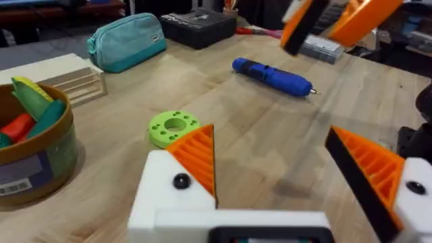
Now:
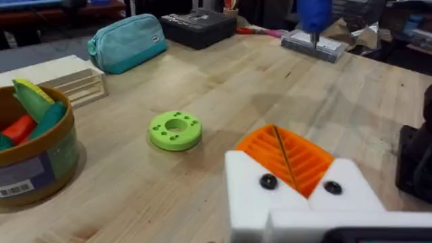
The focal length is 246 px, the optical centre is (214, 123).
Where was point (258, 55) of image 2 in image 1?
[258, 55]
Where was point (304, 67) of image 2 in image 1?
[304, 67]
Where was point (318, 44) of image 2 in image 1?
[318, 45]
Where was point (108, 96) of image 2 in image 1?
[107, 95]
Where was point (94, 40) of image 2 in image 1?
[94, 39]
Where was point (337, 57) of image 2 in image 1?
[336, 57]
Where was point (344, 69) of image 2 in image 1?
[343, 70]
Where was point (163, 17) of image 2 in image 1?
[162, 17]
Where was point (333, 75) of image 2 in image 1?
[332, 75]
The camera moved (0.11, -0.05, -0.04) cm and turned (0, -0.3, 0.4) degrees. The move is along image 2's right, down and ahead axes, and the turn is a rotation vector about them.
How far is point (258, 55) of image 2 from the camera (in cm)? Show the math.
Same point in image 1: (258, 55)
Lens distortion: small
With the camera's turn undone = (258, 55) rotated by (0, 0.3, -0.4) degrees = (259, 55)
Shift in x = 259 − 258 = 1 px, too small to triangulate
Depth by eye ≈ 76.1 cm
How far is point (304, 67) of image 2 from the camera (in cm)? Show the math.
Same point in image 1: (304, 67)
Lens distortion: small
With the camera's turn undone = (304, 67) rotated by (0, 0.3, -0.4) degrees = (305, 66)
Shift in x = 305 − 304 = 1 px, too small to triangulate
Depth by eye ≈ 72.4 cm
